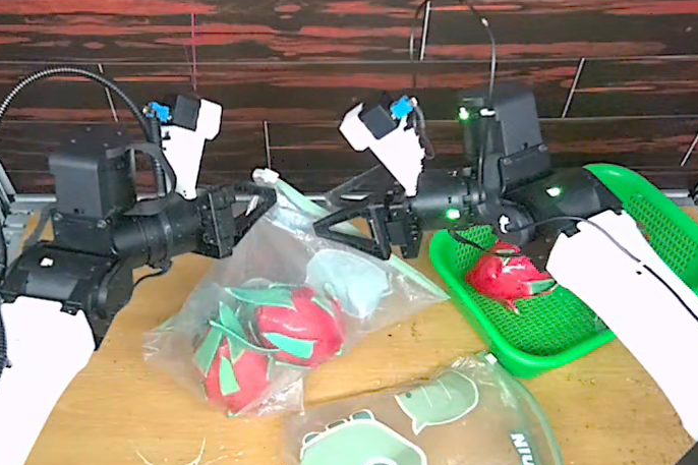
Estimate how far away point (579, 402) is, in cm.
101.0
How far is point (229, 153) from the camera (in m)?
1.195
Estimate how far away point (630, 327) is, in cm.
55.7
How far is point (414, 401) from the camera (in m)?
0.907
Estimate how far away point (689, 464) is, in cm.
51.8
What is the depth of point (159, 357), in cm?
88.2
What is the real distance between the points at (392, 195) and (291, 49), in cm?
42.0
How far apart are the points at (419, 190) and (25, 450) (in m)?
0.402
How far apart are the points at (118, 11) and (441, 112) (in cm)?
53.0
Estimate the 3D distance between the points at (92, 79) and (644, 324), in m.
0.498
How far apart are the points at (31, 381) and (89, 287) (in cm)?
8.5
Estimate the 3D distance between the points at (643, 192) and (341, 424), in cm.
60.4
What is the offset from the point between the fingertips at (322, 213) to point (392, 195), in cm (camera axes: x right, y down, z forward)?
6.5, -1.1, -6.7
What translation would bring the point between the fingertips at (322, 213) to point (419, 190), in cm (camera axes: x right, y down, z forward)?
9.1, -1.5, -6.6
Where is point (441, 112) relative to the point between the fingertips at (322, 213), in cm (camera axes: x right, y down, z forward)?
10.4, -8.0, -10.7
